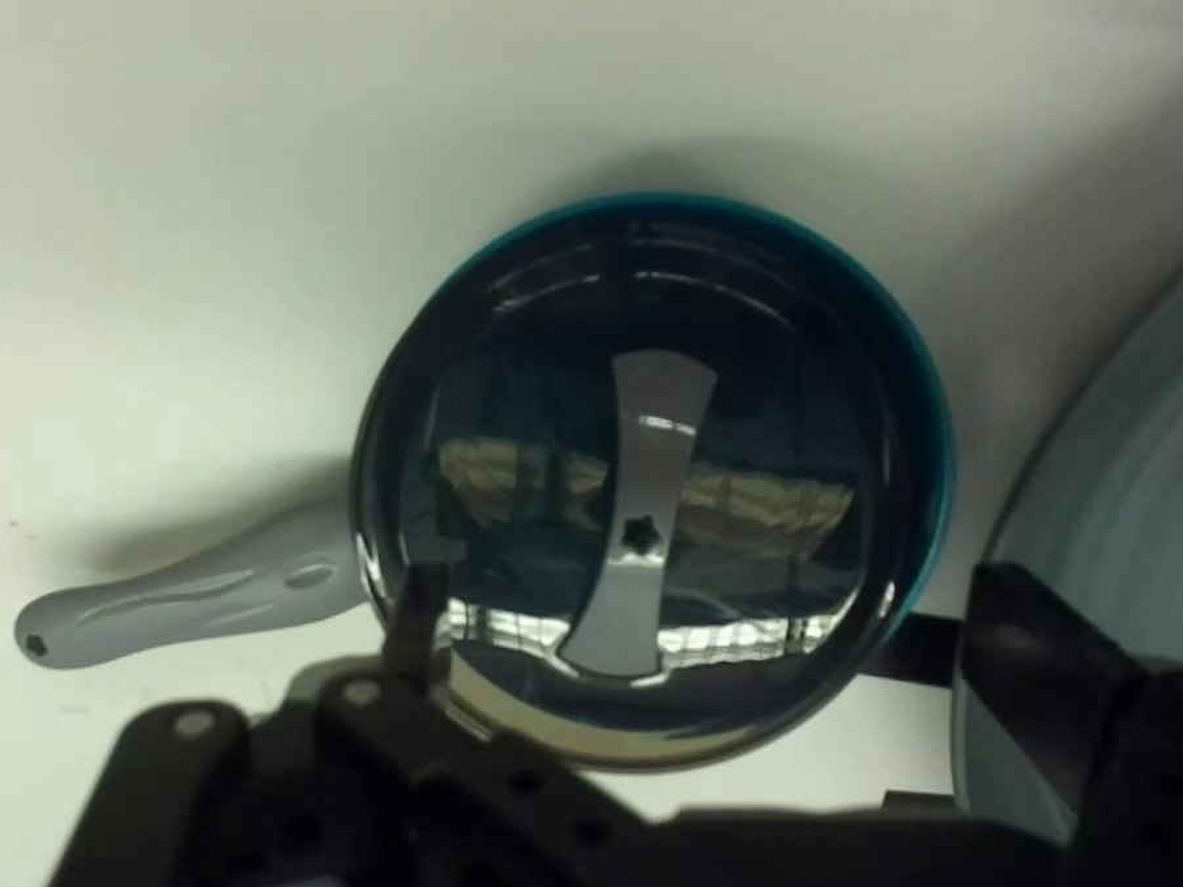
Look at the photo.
camera range to the lid (centimetres): 18
the lid measured width (centimetres): 11
measured distance the lid at pixel (650, 497) to the teal-blue pan at pixel (942, 431) (centimetres): 6
